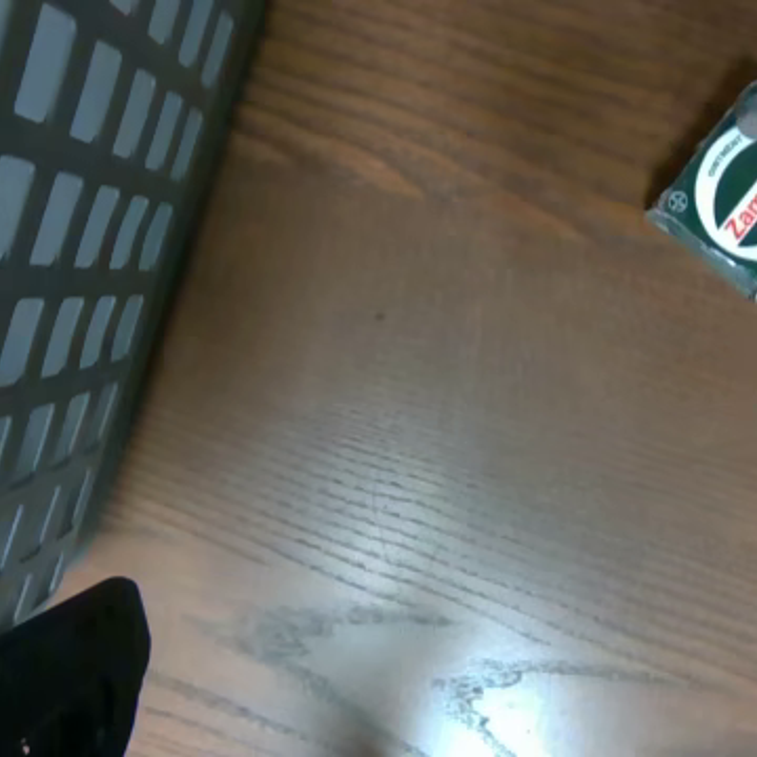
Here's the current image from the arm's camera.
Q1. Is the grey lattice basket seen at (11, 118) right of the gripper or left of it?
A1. Left

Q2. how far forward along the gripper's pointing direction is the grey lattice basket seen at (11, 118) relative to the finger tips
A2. 94 mm

